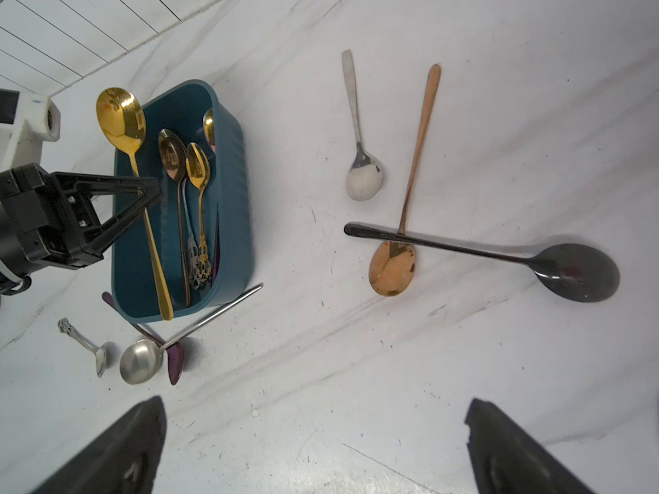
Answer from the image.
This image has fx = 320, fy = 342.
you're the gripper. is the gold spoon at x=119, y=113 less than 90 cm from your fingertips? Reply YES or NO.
YES.
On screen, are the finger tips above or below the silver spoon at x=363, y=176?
Below.
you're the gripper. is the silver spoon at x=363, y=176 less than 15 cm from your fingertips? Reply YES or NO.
NO.
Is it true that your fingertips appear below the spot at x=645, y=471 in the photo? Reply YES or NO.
NO.
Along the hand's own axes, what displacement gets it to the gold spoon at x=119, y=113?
20.2 cm to the left / 4.8 cm up / 28.1 cm forward.
